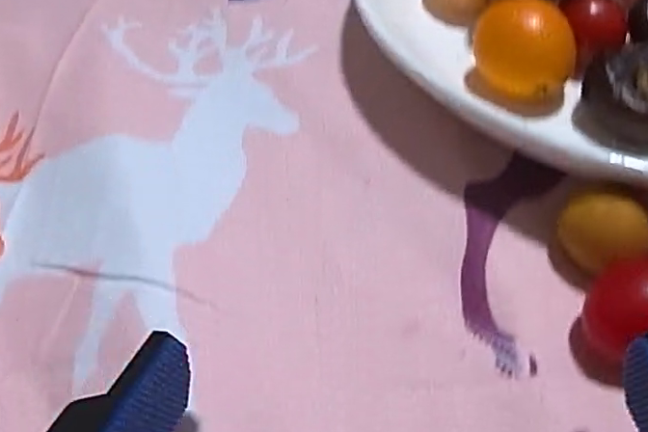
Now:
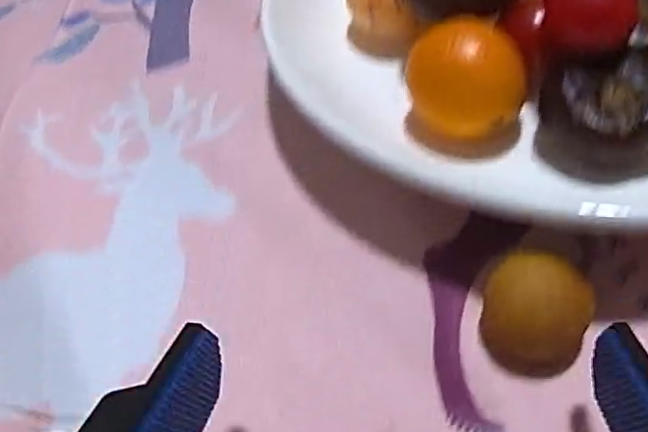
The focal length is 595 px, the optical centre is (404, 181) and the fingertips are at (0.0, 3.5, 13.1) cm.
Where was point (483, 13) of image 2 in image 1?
out of view
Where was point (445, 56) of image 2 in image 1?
[511, 24]
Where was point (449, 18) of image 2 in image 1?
out of view
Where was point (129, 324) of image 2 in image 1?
[186, 209]
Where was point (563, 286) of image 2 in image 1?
[586, 221]
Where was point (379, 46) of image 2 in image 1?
[450, 13]
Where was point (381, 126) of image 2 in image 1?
[447, 75]
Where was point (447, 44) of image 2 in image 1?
[514, 15]
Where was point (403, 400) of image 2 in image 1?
[429, 304]
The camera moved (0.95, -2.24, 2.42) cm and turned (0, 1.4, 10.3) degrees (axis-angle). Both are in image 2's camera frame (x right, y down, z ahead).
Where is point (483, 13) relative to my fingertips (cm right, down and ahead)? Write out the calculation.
In image 1: out of view, so can't triangulate
Estimated depth ≈ 18.5 cm
Right of the camera ≈ 2.5 cm
Down from the camera ≈ -5.4 cm
Offset = (right, down, depth) - fingertips = (2.5, -5.4, 18.5) - (0.0, 3.5, 13.1) = (2.5, -8.9, 5.4) cm
If I closed now, would that point be between the fingertips? no
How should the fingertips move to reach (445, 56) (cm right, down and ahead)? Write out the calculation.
In image 1: (511, 24)
Lens distortion: too large to triangulate
Estimated depth ≈ 17.0 cm
Right of the camera = (x - centre x) · depth / focal length = (445 - 404) · 17.0 / 595 = 1.2 cm
Down from the camera = (y - centre y) · depth / focal length = (56 - 181) · 17.0 / 595 = -3.6 cm
Offset = (right, down, depth) - fingertips = (1.2, -3.6, 17.0) - (0.0, 3.5, 13.1) = (1.2, -7.1, 3.9) cm
If I closed now, would that point be between the fingertips? no
